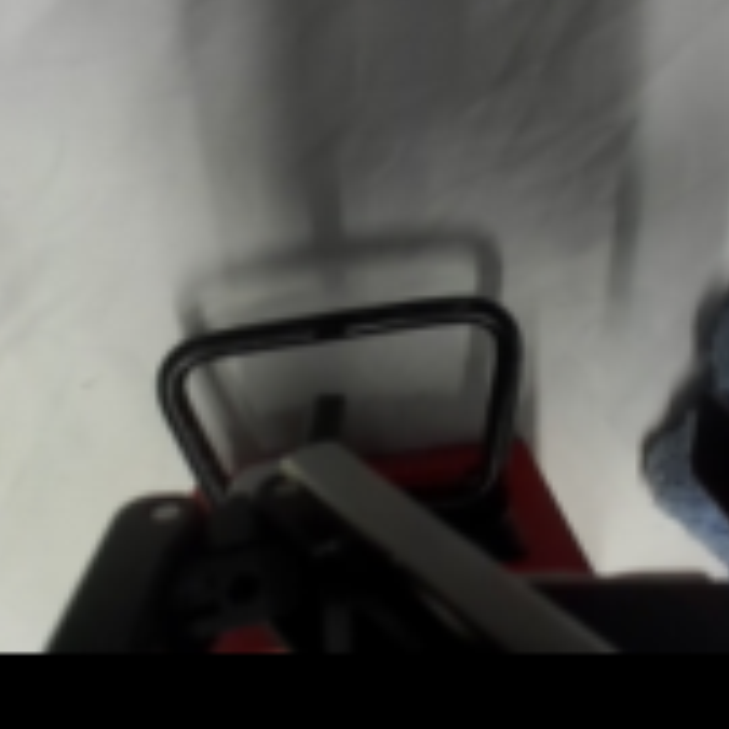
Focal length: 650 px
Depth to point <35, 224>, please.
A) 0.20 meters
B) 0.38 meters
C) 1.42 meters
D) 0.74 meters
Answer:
A
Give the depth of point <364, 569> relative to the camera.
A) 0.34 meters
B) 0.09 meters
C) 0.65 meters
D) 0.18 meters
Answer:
B
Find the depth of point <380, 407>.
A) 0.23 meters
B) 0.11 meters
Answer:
A
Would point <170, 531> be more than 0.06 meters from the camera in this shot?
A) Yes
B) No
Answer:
A
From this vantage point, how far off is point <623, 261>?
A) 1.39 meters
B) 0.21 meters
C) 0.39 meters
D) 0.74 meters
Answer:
B
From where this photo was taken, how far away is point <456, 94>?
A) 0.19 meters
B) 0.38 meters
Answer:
A
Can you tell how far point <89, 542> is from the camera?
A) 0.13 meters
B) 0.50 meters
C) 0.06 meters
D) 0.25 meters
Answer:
D
